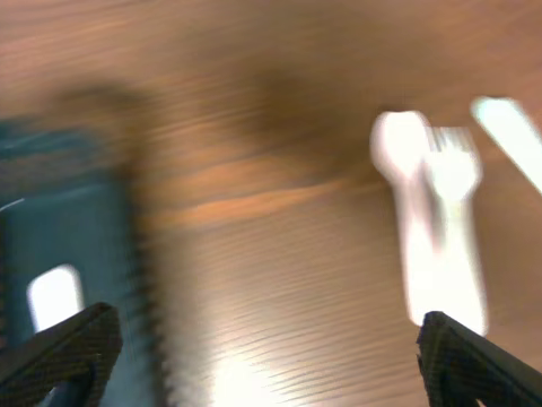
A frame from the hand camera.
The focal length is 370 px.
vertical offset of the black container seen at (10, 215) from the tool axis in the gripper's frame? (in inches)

It's 2.0in down in the gripper's frame.

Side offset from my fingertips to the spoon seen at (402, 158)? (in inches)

Best guess: 4.1in right.

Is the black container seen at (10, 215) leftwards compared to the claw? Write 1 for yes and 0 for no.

1

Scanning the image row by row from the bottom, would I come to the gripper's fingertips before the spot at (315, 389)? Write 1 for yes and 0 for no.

0.

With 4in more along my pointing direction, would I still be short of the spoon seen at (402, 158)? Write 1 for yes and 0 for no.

1

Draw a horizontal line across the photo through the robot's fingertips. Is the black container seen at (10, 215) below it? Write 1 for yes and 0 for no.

0.

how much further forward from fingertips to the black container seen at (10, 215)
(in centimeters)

Roughly 17.0cm.

